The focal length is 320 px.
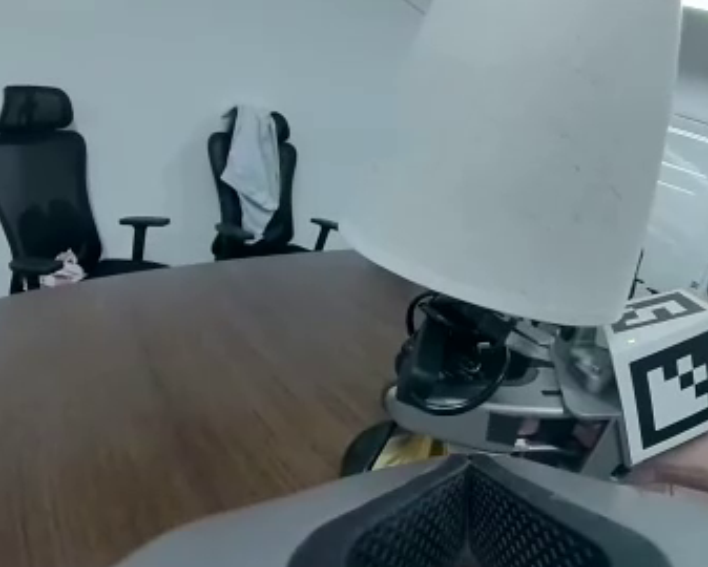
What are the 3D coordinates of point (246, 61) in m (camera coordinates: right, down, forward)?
(-0.601, -1.101, 1.505)

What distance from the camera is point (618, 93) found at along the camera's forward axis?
0.078 m

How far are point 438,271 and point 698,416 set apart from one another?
0.151 metres

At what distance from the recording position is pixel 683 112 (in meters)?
1.773

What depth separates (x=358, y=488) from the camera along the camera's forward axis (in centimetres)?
8.3

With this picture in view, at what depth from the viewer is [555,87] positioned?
0.084 metres

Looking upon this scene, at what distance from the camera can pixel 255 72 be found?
1.553 m

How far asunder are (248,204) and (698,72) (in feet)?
13.338

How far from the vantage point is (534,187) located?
0.091 m

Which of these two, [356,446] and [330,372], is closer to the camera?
[356,446]

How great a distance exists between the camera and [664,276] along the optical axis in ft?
6.765

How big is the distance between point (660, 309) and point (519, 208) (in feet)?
0.390

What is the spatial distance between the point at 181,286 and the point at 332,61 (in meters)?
1.758

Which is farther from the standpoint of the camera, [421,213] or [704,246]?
[704,246]

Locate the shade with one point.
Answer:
(526,106)

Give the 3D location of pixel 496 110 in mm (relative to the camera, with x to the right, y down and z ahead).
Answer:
(44, -60, 93)

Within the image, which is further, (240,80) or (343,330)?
(240,80)

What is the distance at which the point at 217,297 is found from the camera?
54.2 centimetres
